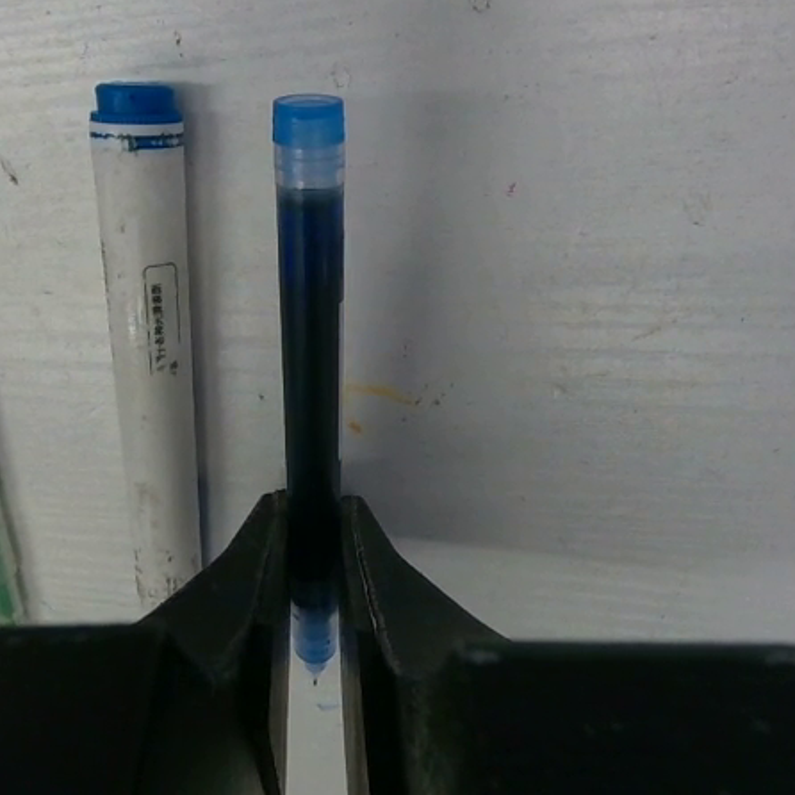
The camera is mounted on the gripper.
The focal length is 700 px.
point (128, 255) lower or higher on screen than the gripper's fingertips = higher
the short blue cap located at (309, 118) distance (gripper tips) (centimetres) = 8
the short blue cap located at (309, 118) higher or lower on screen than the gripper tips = higher
